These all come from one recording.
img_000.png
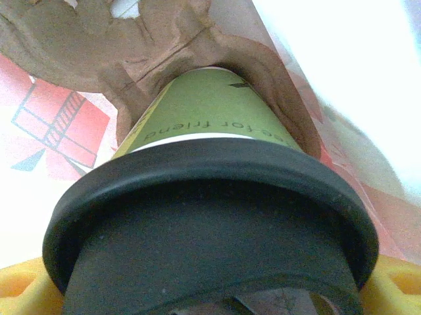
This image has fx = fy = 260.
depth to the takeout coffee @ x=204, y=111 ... 8.9cm
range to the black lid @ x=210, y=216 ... 5.9cm
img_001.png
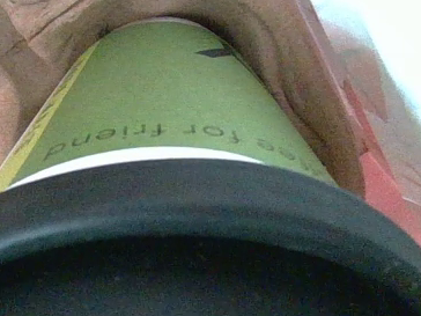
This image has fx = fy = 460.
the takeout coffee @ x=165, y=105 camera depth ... 8.9cm
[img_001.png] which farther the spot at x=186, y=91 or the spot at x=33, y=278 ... the spot at x=186, y=91
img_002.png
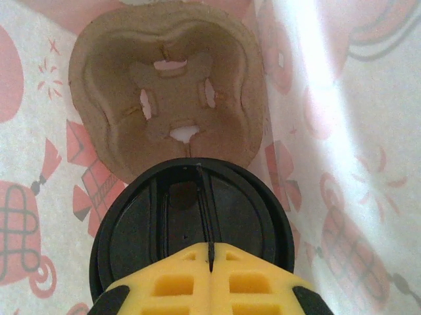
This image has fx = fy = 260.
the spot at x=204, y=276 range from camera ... 6.8cm
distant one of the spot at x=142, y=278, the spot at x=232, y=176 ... the spot at x=232, y=176
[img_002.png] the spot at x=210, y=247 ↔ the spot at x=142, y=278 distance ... 2.6cm
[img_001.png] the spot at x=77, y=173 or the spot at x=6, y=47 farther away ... the spot at x=6, y=47
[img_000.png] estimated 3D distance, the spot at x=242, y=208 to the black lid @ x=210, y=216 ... 0.8cm
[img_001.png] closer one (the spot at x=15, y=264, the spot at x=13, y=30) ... the spot at x=15, y=264
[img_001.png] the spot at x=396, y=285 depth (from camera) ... 6.4cm
